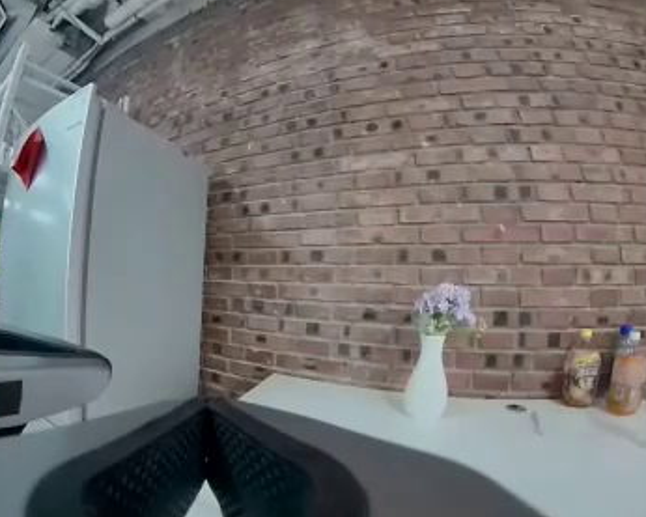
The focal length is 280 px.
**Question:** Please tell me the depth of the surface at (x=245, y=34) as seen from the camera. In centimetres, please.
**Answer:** 106.0 centimetres.

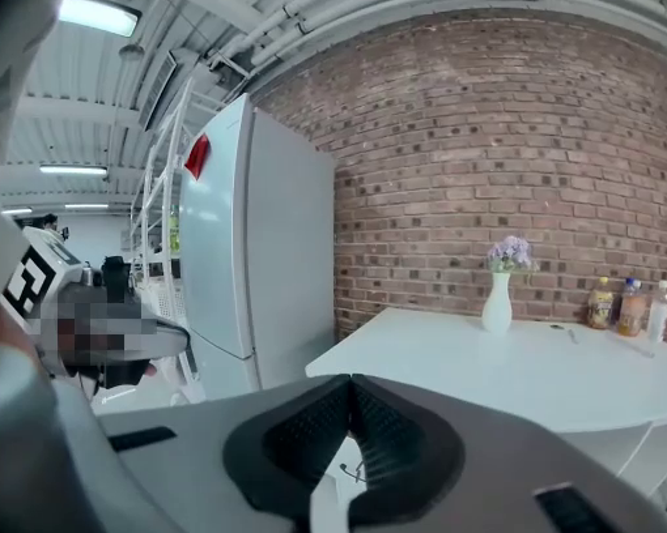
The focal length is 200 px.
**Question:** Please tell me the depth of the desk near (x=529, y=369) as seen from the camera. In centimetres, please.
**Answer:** 29.5 centimetres.

